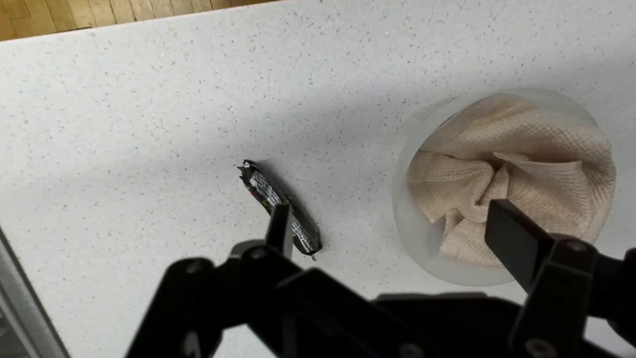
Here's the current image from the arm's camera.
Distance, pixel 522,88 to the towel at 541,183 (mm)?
111 millimeters
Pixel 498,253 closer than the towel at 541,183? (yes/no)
Yes
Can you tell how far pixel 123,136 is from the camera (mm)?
369 millimeters
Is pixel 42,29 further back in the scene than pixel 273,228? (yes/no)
Yes
